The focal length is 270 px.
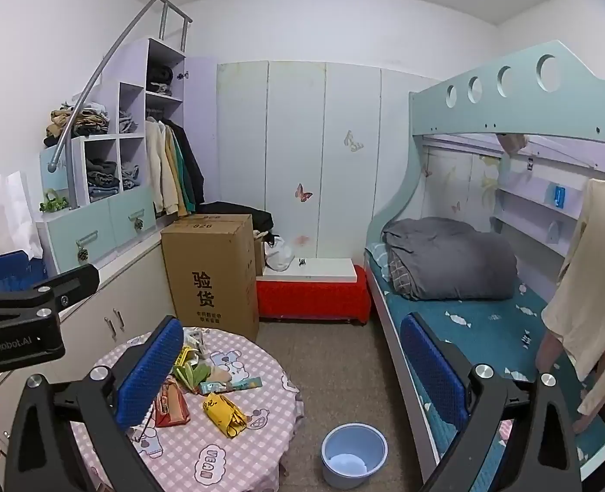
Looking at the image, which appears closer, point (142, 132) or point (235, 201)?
point (142, 132)

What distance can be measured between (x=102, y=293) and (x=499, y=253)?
2.062 metres

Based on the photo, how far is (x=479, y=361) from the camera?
0.909m

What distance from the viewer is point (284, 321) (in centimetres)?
192.3

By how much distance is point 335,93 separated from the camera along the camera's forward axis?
1.631m

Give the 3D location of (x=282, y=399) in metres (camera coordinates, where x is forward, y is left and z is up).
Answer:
(0.536, 0.041, -0.348)

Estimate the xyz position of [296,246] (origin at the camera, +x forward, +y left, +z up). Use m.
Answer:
(2.046, 0.046, -0.006)

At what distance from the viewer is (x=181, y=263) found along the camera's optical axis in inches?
52.11

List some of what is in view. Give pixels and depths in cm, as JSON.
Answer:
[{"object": "yellow crumpled wrapper", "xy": [224, 411], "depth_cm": 43.7}, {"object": "round pink-checked table", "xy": [221, 463], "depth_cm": 36.5}, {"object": "light blue plastic bucket", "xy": [353, 453], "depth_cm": 89.4}]

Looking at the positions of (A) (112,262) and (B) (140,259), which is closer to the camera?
(A) (112,262)

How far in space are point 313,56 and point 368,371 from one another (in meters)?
2.108

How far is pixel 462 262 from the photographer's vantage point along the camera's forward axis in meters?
1.325

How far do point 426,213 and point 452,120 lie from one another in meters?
0.933

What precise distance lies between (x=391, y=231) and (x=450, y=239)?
43.5 cm

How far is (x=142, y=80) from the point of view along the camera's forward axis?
3.531ft

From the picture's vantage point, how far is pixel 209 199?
1852 mm

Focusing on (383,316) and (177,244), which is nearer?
(177,244)

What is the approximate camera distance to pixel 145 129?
1.222m
